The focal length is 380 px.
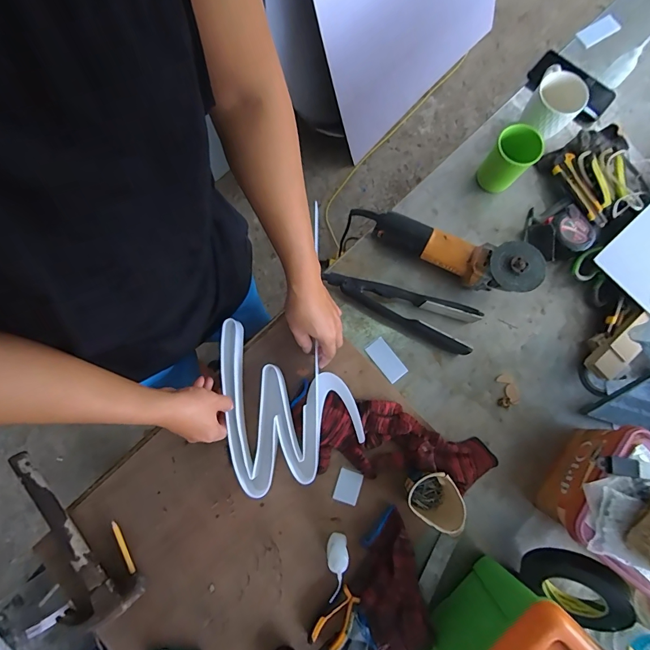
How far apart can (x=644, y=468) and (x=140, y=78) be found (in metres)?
0.712

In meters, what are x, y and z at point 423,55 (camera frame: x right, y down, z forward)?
(0.388, -1.057, 1.479)

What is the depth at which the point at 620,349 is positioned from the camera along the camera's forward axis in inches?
25.07

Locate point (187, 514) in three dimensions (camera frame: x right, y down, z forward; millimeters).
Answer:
(-222, 305, 602)

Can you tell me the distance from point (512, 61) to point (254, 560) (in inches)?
77.48

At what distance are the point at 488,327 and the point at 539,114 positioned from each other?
37.5cm

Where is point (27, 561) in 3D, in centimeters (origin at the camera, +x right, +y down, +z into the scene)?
(-99.2, 79.0, 123.7)

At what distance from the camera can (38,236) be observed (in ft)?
0.870

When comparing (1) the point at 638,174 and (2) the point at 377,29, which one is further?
(2) the point at 377,29

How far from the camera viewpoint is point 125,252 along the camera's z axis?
33.8cm

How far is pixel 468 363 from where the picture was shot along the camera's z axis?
67.4cm

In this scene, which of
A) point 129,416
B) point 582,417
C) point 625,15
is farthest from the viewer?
point 625,15

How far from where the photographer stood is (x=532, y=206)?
2.383ft

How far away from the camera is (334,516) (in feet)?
2.005

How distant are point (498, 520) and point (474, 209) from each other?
562mm

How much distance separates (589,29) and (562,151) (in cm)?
32.1

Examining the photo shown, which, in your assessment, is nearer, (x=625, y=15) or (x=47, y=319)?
(x=47, y=319)

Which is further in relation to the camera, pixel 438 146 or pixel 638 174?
pixel 438 146

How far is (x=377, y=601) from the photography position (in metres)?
0.556

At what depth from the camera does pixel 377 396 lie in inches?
25.05

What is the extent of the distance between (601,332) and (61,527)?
947mm

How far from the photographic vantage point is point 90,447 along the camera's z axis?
1363 millimetres

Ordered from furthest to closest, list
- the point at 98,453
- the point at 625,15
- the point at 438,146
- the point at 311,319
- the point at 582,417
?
the point at 438,146, the point at 98,453, the point at 625,15, the point at 582,417, the point at 311,319
